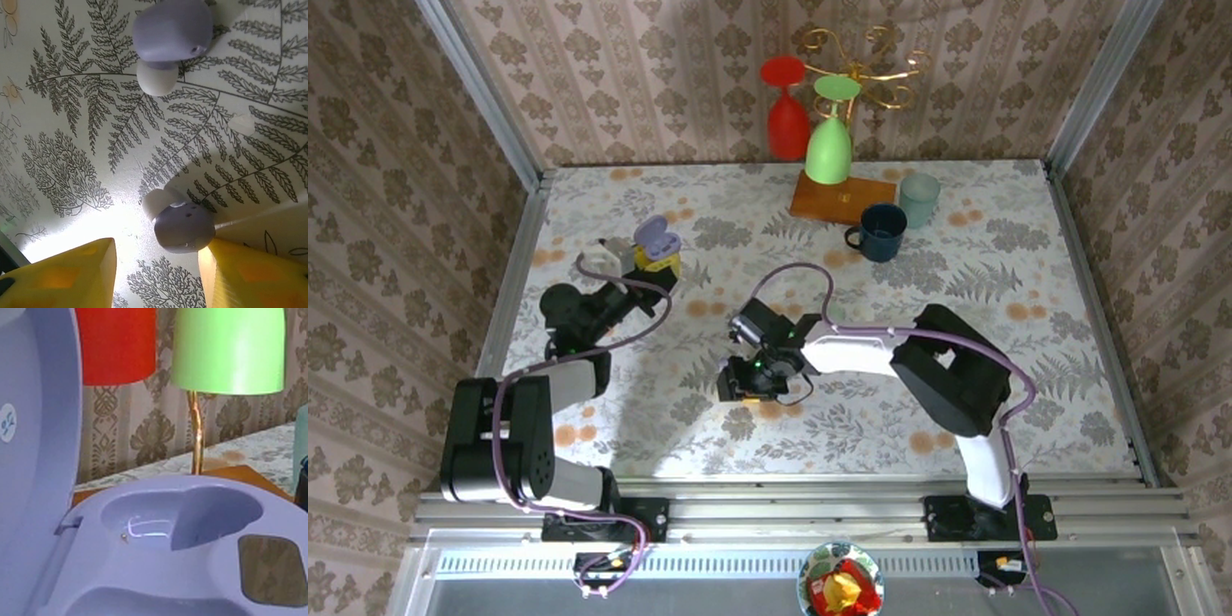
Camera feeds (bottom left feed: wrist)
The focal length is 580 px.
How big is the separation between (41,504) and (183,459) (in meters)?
0.61

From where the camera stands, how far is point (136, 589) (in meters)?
0.07

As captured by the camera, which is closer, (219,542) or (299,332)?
(219,542)

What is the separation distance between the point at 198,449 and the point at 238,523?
1.434 ft

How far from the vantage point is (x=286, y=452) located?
73.8cm

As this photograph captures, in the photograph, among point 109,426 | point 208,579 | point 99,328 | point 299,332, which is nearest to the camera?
point 208,579

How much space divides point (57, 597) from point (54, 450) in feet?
0.11

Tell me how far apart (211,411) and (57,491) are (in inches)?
25.82

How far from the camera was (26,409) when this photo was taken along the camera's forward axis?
89 mm

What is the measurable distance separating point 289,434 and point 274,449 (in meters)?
0.07

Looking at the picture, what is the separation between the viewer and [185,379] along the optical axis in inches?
15.84

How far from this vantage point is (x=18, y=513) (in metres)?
0.09

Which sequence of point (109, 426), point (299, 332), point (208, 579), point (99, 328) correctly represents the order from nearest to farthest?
point (208, 579), point (99, 328), point (109, 426), point (299, 332)

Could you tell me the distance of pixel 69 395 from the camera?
9.5cm

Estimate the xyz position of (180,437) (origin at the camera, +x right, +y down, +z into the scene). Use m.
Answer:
(0.033, -0.031, 0.720)

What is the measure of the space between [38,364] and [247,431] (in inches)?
28.73

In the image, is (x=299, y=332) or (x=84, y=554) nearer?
(x=84, y=554)

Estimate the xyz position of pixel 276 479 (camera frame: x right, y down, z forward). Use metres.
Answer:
(0.139, 0.019, 0.661)

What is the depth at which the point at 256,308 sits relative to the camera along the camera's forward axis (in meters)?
0.38

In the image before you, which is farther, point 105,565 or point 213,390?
point 213,390

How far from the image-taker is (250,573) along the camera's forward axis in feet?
0.24

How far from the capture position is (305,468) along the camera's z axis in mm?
503

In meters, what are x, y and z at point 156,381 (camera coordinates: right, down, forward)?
(0.003, -0.091, 0.658)
